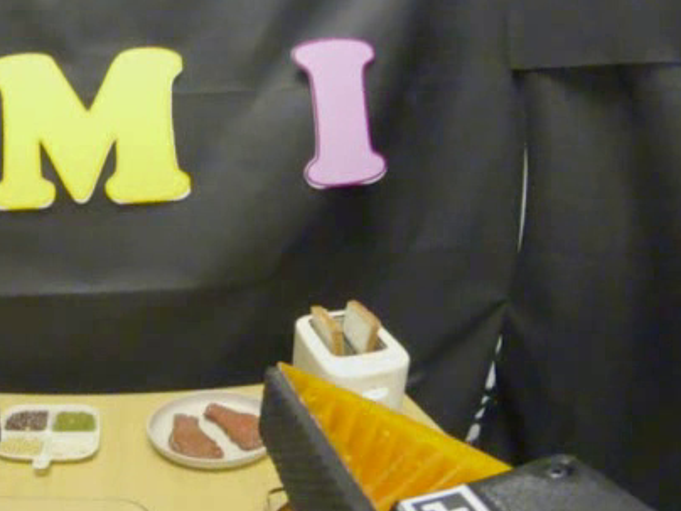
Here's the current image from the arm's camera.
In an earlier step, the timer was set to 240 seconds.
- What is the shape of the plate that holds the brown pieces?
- Round or oval
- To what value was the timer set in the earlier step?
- The timer was set to 240 seconds.
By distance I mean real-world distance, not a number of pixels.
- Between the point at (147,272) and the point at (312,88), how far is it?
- 51.5 centimeters.
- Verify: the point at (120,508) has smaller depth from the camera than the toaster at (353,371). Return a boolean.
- True
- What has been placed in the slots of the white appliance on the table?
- Slices of bread are in the slots of the white appliance.
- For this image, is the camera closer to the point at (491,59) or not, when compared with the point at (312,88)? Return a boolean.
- False
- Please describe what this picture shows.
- The picture shows a light wooden table holding a toaster, a plate of brown meat-like pieces and a divided dish, in front of a black cloth with the letters M and I on it, with part of a black and orange gripper in the foreground.
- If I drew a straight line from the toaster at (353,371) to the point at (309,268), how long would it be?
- 39.7 centimeters.
